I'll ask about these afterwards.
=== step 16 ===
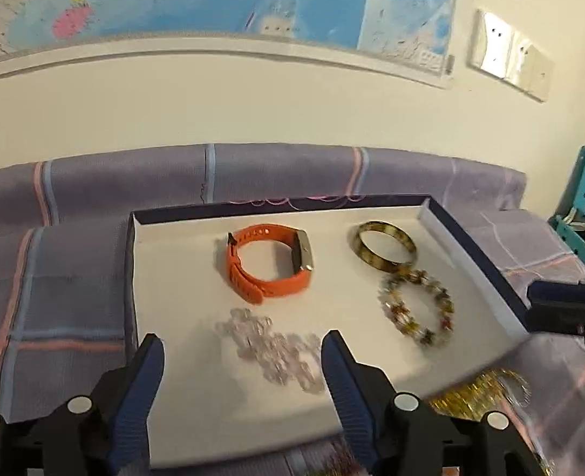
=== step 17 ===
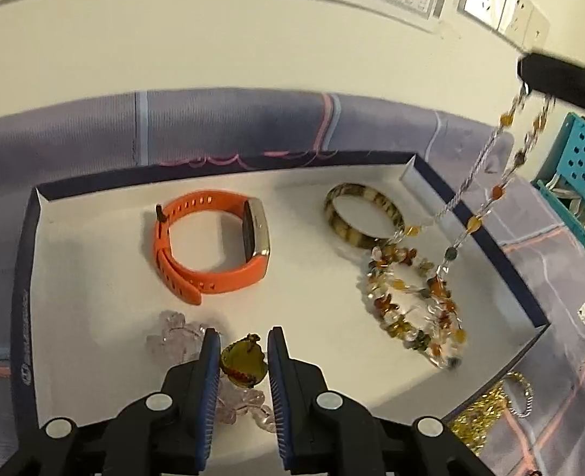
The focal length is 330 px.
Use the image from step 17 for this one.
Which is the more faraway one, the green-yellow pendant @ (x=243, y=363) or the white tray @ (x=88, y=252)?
the white tray
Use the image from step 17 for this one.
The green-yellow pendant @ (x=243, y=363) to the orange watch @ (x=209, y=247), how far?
80 millimeters
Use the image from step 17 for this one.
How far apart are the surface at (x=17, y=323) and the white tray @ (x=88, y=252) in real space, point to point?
65 millimeters
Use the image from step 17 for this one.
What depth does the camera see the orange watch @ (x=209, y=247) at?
184 millimeters
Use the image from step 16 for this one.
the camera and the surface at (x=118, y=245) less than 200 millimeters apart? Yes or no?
no
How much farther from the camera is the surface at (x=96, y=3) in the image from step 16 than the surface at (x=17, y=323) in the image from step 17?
94 millimeters
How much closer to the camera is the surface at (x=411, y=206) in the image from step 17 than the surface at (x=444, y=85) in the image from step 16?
100 millimeters
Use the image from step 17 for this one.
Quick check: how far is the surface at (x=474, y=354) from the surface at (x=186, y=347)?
175 millimeters
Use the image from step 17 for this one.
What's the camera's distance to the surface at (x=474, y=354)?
183 millimeters
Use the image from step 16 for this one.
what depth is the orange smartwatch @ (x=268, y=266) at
251 millimeters
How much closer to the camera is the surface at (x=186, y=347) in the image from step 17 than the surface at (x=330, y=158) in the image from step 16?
216 millimeters
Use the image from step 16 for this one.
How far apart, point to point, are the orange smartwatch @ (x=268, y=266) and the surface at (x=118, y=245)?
121 millimeters
